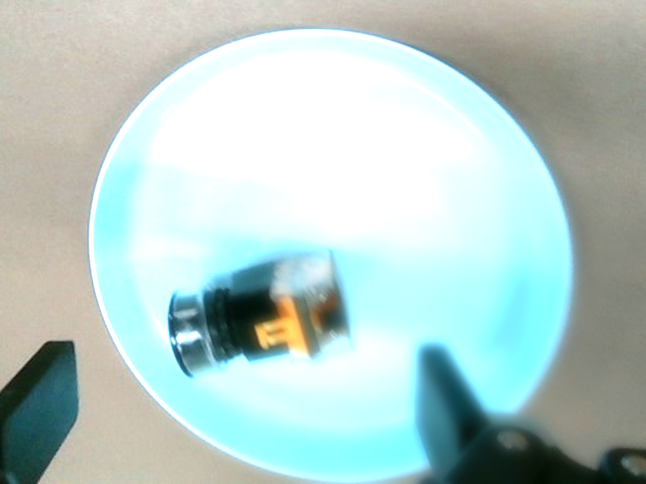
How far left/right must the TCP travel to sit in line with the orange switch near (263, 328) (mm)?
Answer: 3 mm to the right
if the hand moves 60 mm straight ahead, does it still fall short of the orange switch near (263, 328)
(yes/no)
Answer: No
